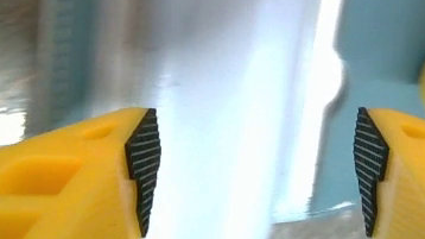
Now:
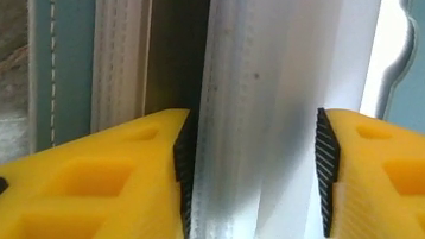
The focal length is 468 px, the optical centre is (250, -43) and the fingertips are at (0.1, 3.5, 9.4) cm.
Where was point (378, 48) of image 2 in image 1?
[313, 86]
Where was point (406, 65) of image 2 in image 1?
[342, 101]
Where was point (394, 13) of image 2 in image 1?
[328, 55]
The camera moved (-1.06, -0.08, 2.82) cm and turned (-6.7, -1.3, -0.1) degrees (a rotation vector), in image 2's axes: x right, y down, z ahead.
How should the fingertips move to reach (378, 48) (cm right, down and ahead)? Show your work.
Match in image 1: (313, 86)
Lens distortion: small
With the camera's turn undone = (313, 86) rotated by (6.7, 1.3, 0.1) degrees = (322, 29)
Parallax in x = 322 - 378 = -56 px
Pixels from centre = 322 - 250 = 72 px
Depth = (focal length · move right - pixels from centre · move ahead) / parallax = (468 · (-1.06) - 72 · 2.82) / (-56) = (-496.08 - 203.04) / (-56) = -699.12 / (-56) = 12.5 cm
Right of the camera = (x - centre x) · depth / focal length = (378 - 250) · 12.5 / 468 = 3.4 cm
Down from the camera = (y - centre y) · depth / focal length = (48 - (-43)) · 12.5 / 468 = 2.4 cm
Offset = (right, down, depth) - fingertips = (3.4, 2.4, 12.5) - (0.1, 3.5, 9.4) = (3.3, -1.1, 3.1) cm
If I closed now, would that point be between the fingertips? no
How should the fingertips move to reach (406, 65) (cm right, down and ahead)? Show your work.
Match in image 1: (342, 101)
Lens distortion: small
With the camera's turn undone = (342, 101) rotated by (6.7, 1.3, 0.1) degrees = (350, 44)
Parallax in x = 350 - 406 = -56 px
Pixels from centre = 350 - 250 = 100 px
Depth = (focal length · move right - pixels from centre · move ahead) / parallax = (468 · (-1.06) - 100 · 2.82) / (-56) = (-496.08 - 282) / (-56) = -778.08 / (-56) = 13.9 cm
Right of the camera = (x - centre x) · depth / focal length = (406 - 250) · 13.9 / 468 = 4.6 cm
Down from the camera = (y - centre y) · depth / focal length = (65 - (-43)) · 13.9 / 468 = 3.2 cm
Offset = (right, down, depth) - fingertips = (4.6, 3.2, 13.9) - (0.1, 3.5, 9.4) = (4.5, -0.3, 4.5) cm
If I closed now, would that point be between the fingertips? no
